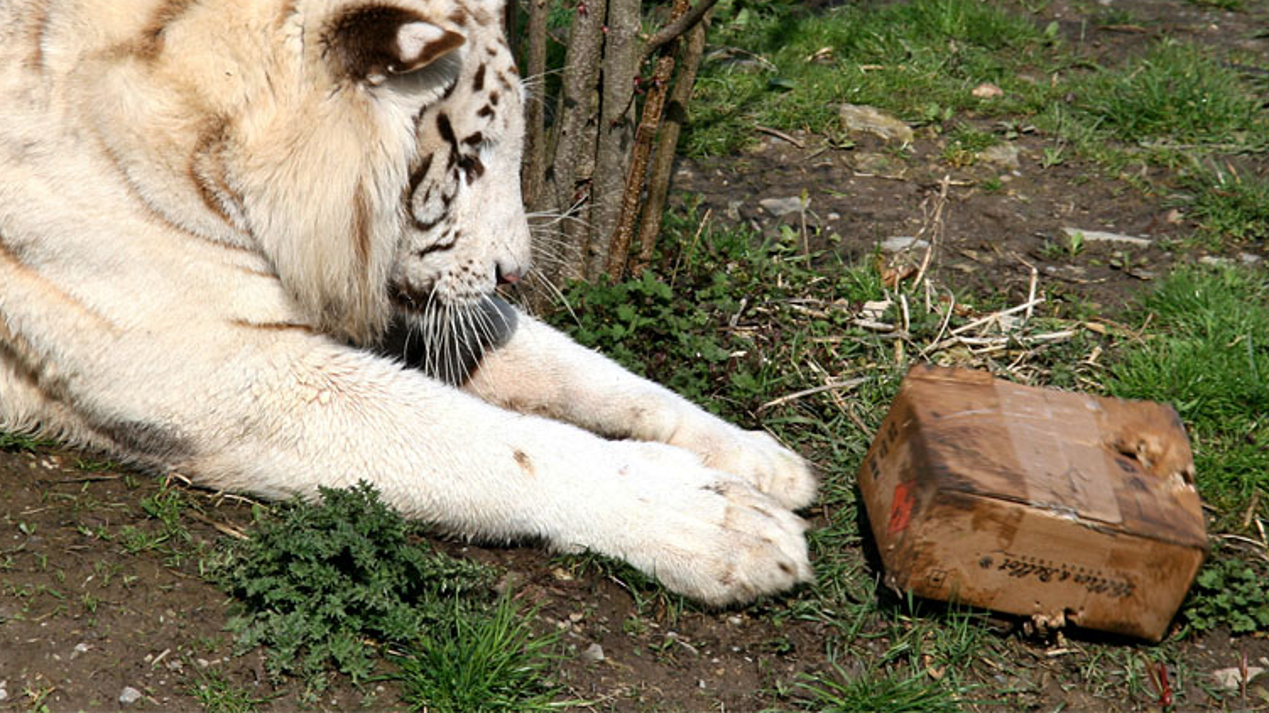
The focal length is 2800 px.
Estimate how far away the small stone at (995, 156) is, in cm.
827.3
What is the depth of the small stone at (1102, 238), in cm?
758.2
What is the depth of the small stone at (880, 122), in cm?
850.0
